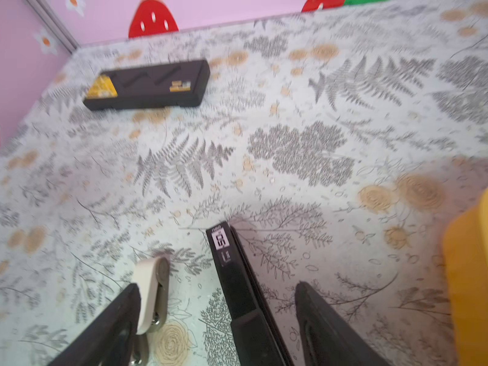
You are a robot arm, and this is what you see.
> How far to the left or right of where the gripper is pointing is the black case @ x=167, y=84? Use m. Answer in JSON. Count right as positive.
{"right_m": -0.083}
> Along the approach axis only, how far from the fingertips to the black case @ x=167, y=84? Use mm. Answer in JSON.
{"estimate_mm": 325}
